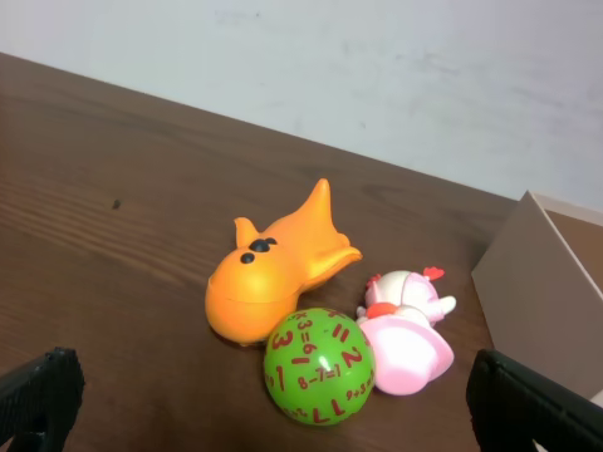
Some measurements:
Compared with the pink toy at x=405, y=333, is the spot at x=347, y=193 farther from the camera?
Yes.
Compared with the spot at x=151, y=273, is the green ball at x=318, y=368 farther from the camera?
No.
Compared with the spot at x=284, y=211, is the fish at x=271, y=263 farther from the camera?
No.
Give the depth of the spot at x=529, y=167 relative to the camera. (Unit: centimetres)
58.4 cm.
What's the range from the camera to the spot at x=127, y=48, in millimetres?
568 mm.
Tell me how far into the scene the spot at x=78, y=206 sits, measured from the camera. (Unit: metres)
0.355 m.
